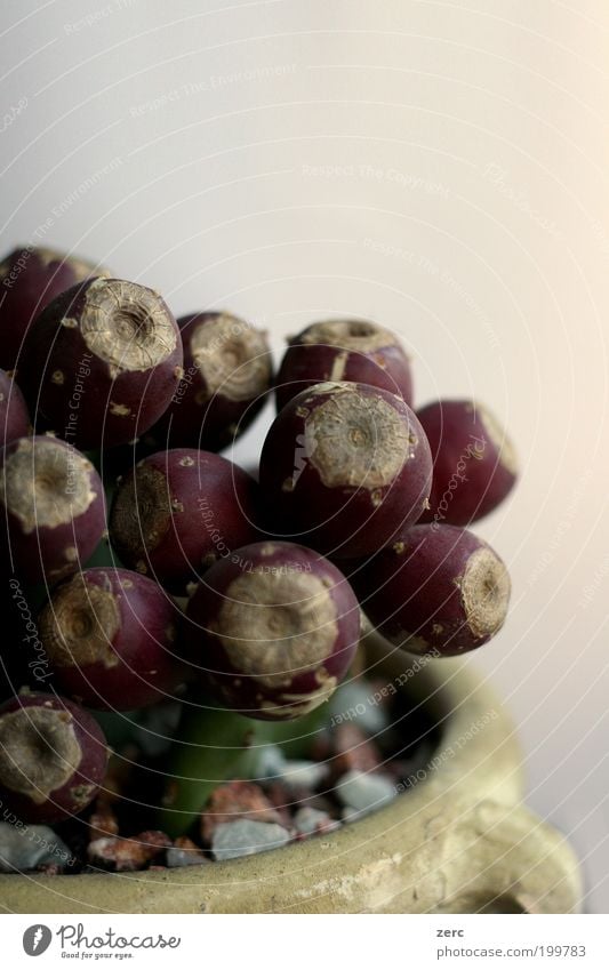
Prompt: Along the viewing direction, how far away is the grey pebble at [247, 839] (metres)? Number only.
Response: 0.233

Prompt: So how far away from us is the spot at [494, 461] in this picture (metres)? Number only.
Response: 0.235

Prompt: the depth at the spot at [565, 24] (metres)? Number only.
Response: 0.261

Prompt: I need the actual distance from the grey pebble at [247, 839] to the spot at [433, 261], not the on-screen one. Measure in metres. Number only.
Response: 0.113

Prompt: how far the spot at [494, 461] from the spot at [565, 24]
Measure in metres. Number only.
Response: 0.082

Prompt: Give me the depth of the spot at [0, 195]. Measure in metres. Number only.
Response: 0.254

